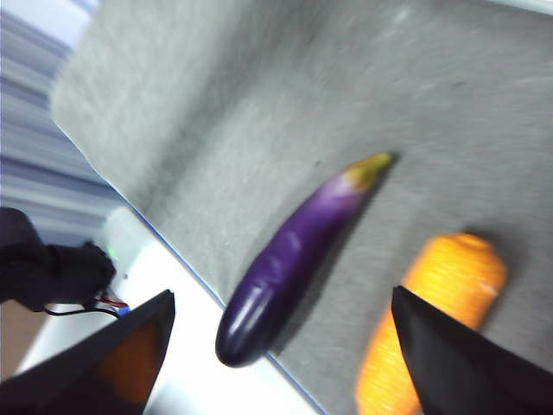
Query: Estimate the physical length of the eggplant at pixel (294, 264) from the picture. Use cm. Answer in JSON.
Result: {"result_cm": 18.1}
Query: I'm curious how wide the eggplant at pixel (294, 264) is. Use cm. Answer in JSON.
Result: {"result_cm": 4.1}
Query: Which of the corn cob at pixel (455, 281) and the eggplant at pixel (294, 264) is at the front, depth-wise? Answer in JSON.
Result: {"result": "corn cob"}
